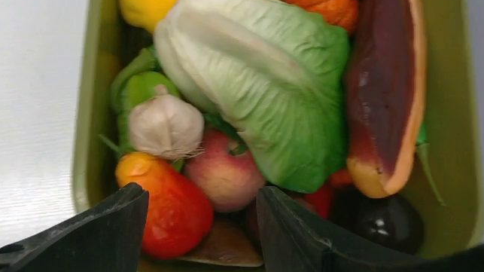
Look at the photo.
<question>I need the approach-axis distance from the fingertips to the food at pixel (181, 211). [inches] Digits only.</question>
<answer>0.8</answer>
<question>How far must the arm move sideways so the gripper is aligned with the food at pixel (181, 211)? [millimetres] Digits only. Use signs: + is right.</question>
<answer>-13</answer>
